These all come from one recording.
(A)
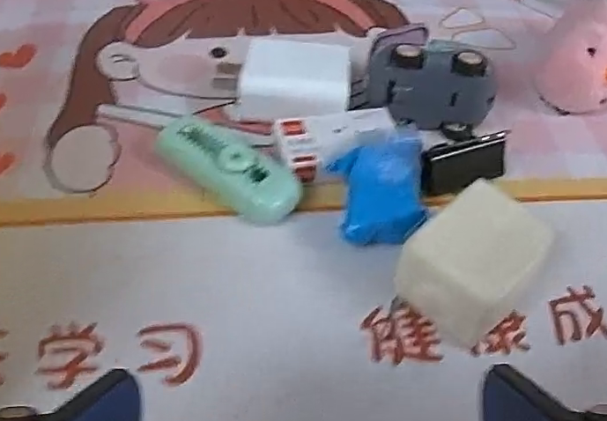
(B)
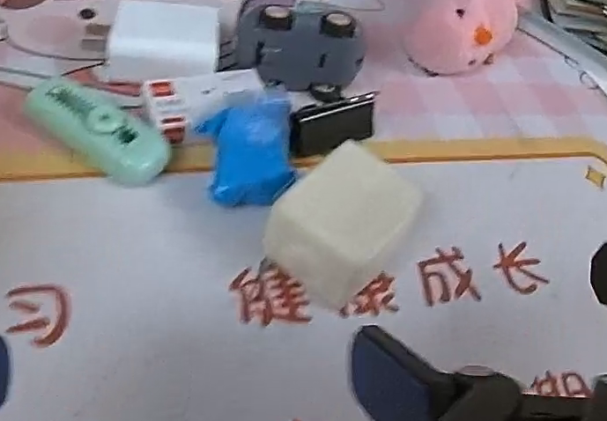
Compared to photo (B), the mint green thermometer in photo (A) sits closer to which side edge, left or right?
right
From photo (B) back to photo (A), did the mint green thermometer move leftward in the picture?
no
